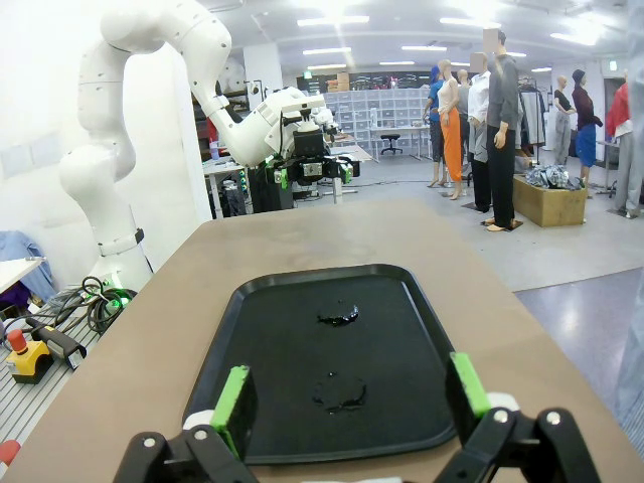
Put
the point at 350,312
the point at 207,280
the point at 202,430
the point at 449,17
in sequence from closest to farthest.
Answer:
the point at 202,430 → the point at 350,312 → the point at 207,280 → the point at 449,17

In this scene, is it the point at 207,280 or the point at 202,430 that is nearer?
the point at 202,430

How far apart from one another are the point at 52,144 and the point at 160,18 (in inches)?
68.41

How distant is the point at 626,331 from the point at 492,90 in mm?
2240

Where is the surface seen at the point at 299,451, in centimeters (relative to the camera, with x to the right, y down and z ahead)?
(-1.3, 15.2, 25.5)

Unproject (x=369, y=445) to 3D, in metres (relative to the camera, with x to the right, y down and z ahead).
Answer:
(0.041, 0.146, 0.251)

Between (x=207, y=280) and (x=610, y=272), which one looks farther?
(x=610, y=272)

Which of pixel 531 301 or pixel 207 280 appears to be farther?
pixel 531 301

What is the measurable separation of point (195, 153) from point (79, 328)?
1.48 m

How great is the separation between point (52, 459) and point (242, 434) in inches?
11.70

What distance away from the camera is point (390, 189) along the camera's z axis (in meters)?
4.64

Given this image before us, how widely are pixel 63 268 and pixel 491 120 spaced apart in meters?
3.62

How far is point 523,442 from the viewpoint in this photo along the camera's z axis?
0.08m

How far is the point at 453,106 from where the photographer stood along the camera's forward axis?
13.081 feet

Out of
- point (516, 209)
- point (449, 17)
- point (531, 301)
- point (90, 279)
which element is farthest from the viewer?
point (449, 17)

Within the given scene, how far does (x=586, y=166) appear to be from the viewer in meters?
3.65

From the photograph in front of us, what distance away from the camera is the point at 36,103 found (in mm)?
1649

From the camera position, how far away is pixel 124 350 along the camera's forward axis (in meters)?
0.42

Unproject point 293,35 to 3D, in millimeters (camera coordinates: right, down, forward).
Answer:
(-342, -3311, 4917)

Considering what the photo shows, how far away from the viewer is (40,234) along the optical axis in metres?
2.00

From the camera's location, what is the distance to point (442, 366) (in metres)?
0.32

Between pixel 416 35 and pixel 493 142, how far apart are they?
3057mm

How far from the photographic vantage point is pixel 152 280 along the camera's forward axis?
649mm
